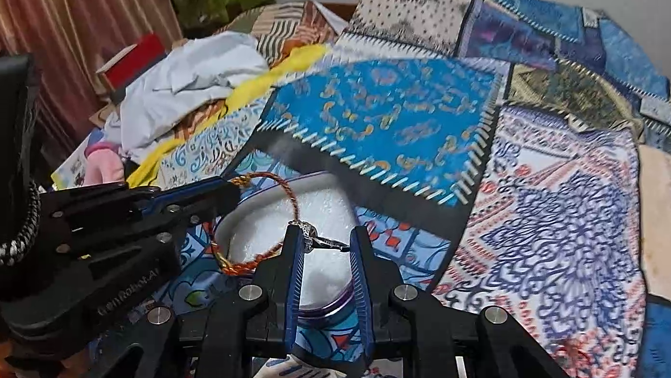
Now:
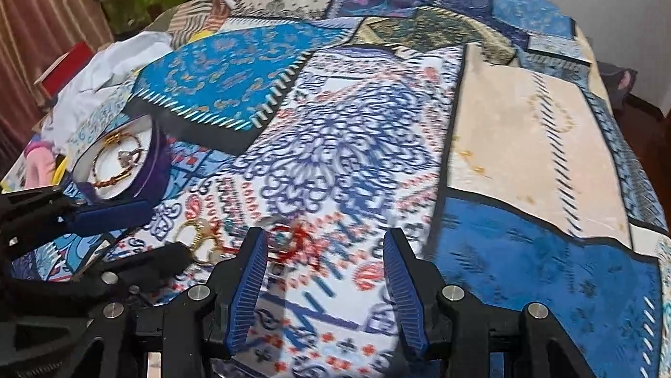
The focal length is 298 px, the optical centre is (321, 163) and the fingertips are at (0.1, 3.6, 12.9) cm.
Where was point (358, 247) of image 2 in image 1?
[605, 355]
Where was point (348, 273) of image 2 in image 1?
out of view
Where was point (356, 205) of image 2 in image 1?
[604, 317]
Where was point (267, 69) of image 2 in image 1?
[455, 124]
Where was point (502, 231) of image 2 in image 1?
out of view
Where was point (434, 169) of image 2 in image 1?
[638, 274]
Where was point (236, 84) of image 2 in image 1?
[422, 138]
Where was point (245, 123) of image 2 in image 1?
[447, 196]
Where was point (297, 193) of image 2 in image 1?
[568, 311]
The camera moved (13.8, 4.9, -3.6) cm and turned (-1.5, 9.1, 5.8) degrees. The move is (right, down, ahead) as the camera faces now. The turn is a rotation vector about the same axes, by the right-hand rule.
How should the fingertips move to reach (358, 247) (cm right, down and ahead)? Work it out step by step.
In image 1: (605, 355)
Lens distortion: too large to triangulate
Estimated depth ~ 14.1 cm
Right of the camera = (x - centre x) * depth / focal length = (358 - 321) * 14.1 / 298 = 1.8 cm
Down from the camera = (y - centre y) * depth / focal length = (247 - 163) * 14.1 / 298 = 4.0 cm
From the fingertips = (right, down, depth) - fingertips = (1.8, 4.0, 14.1) - (0.1, 3.6, 12.9) = (1.7, 0.4, 1.2) cm
Between the fingers? maybe
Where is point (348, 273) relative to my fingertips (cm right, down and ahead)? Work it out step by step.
In image 1: out of view, so can't triangulate
Estimated depth ~ 13.2 cm
Right of the camera ~ 1.2 cm
Down from the camera ~ 5.2 cm
From the fingertips = (right, down, depth) - fingertips = (1.2, 5.2, 13.2) - (0.1, 3.6, 12.9) = (1.1, 1.6, 0.3) cm
Between the fingers? maybe
